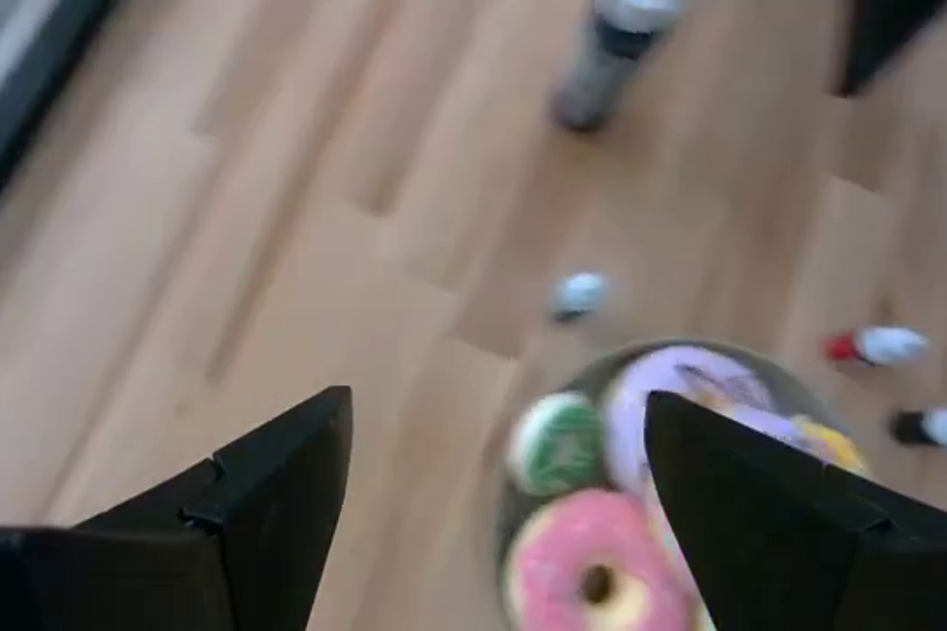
1. Move the jaws to point at the plate located at x=525, y=528: how far each way (cm)? Round it. Reply in plain English.
Approximately 2 cm right and 12 cm down.
2. Along the gripper's forward direction, how far do the fingertips have left to the plate located at x=525, y=528 (cm)? Round it. Reply in plain English.
Roughly 11 cm.
